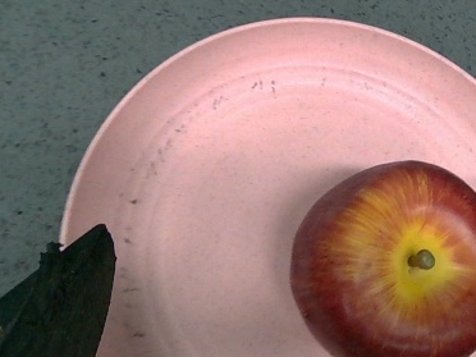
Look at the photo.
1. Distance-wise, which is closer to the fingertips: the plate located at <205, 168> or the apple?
the apple
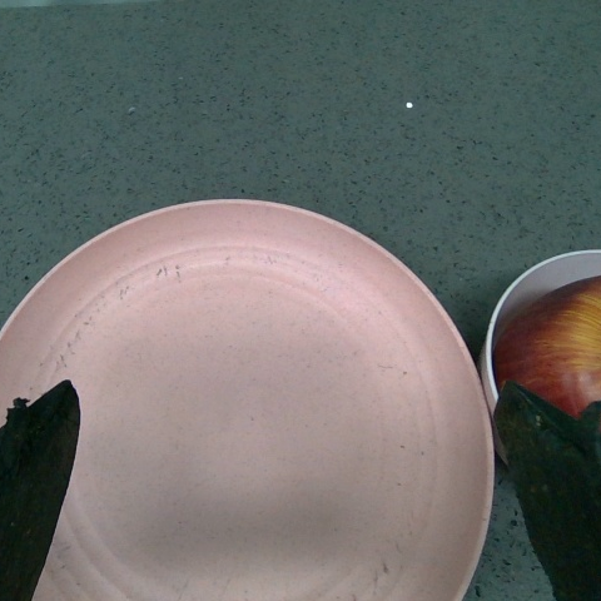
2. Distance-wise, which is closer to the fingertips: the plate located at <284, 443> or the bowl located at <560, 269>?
the plate
